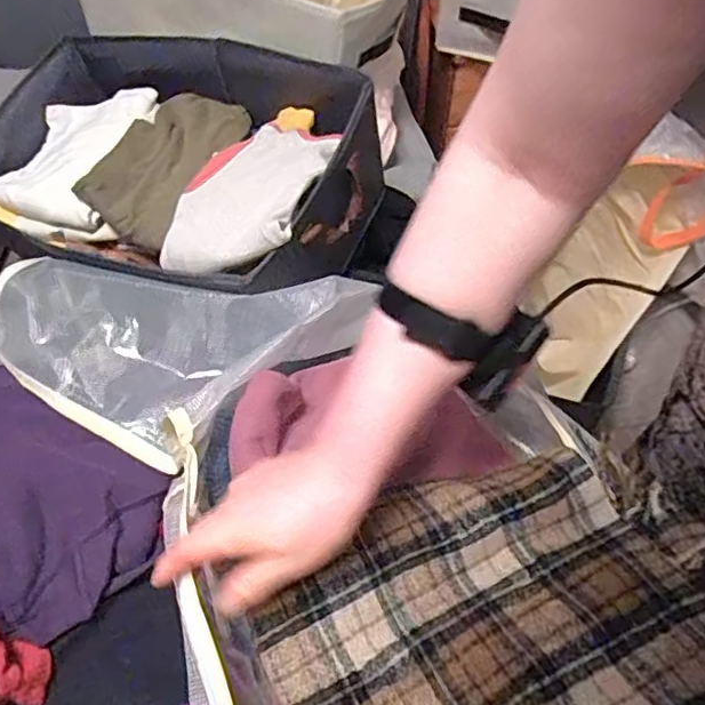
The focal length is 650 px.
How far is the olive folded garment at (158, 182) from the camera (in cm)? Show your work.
Edge pixels: (242, 106), (119, 237)
Actual span ~ 22.4 cm
Apparent span = sqrt((242 - 119)**2 + (237 - 106)**2) = 180 px
Distance from the camera = focal length * actual span / apparent span = 650 * 22.4 / 180 = 80.9 cm
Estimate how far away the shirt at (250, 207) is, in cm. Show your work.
Edge pixels: (274, 122), (193, 275)
Actual span ~ 18.5 cm
Apparent span = sqrt((274 - 193)**2 + (275 - 122)**2) = 173 px
Distance from the camera = focal length * actual span / apparent span = 650 * 18.5 / 173 = 69.5 cm
